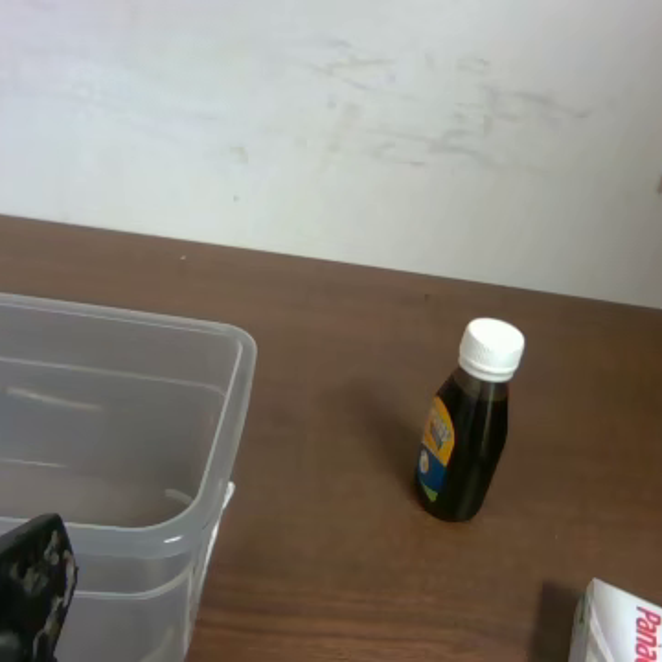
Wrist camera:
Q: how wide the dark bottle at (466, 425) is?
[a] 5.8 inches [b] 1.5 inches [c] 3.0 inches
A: b
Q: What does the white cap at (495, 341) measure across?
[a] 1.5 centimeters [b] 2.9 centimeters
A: b
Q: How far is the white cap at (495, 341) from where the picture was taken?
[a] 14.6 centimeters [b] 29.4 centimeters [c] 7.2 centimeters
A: b
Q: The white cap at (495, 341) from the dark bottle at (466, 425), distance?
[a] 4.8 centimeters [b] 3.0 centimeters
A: a
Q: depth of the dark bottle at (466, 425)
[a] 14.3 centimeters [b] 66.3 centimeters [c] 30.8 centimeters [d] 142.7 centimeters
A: c
